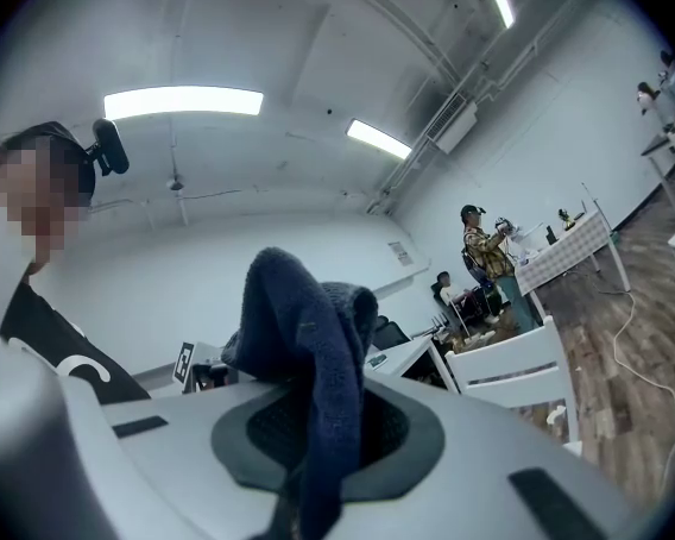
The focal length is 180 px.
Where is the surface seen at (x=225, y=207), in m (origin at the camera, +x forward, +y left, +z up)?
(2.029, 1.412, 0.806)

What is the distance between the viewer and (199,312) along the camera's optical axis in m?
1.444

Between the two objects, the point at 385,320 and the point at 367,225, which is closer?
the point at 385,320

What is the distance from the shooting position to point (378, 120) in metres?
2.254

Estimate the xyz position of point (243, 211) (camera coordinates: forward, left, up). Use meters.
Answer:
(2.223, 1.259, 0.801)

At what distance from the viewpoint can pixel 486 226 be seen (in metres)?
2.616

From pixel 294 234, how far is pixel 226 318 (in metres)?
1.415

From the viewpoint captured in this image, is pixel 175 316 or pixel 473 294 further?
pixel 473 294

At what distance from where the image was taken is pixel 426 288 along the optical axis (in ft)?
10.873

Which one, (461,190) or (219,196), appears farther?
(461,190)

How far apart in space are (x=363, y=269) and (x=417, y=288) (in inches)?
49.41

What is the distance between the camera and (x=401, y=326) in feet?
8.403

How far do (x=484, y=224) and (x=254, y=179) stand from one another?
12.076 feet

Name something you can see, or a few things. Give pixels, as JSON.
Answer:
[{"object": "chair", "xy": [518, 347]}, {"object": "cloth", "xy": [302, 325]}]

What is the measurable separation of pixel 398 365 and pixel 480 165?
11.600 ft

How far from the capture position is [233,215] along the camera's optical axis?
2192 millimetres

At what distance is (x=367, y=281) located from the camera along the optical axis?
2633mm

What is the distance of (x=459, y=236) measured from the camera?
3035 mm
